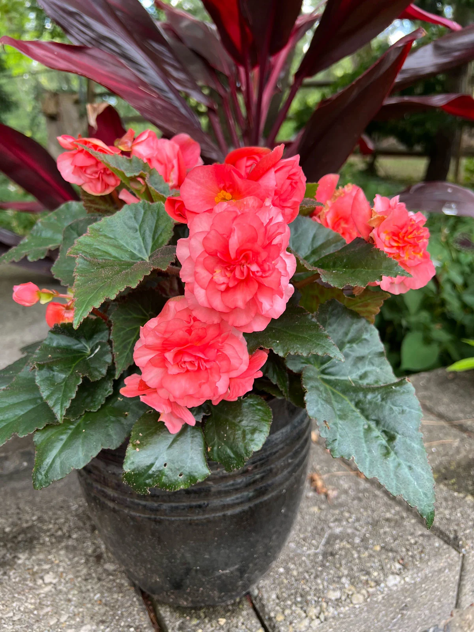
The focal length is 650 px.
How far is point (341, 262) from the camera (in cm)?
51.1
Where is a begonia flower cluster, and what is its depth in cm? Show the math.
Pixel: (222, 284)
Edge pixels: (171, 431), (267, 150)
Size in pixels = sqrt((267 - 171)**2 + (431 - 150)**2) = 297 px
Actual size ~ 20.8 cm
Distance = focal length * actual size / size in pixels = 650 * 20.8 / 297 = 45.5 cm
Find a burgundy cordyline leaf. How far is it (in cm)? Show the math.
Pixel: (348, 114)
Edge pixels: (304, 171), (419, 28)
Size in pixels = sqrt((419 - 304)**2 + (171 - 28)**2) = 184 px
Actual size ~ 22.8 cm
Distance = focal length * actual size / size in pixels = 650 * 22.8 / 184 = 80.5 cm
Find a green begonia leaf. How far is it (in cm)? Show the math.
Pixel: (368, 408)
Edge pixels: (319, 309), (429, 526)
Size in pixels = sqrt((429 - 319)**2 + (526 - 309)**2) = 243 px
Actual size ~ 20.0 cm
Distance = focal length * actual size / size in pixels = 650 * 20.0 / 243 = 53.5 cm
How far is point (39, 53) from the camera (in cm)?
65.5
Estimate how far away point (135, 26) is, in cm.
82.3
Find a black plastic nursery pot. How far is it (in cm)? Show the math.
Pixel: (204, 519)
Edge pixels: (113, 553), (305, 477)
Size in pixels = sqrt((305 - 113)**2 + (553 - 477)**2) = 206 px
Actual size ~ 18.8 cm
Distance = focal length * actual size / size in pixels = 650 * 18.8 / 206 = 59.3 cm
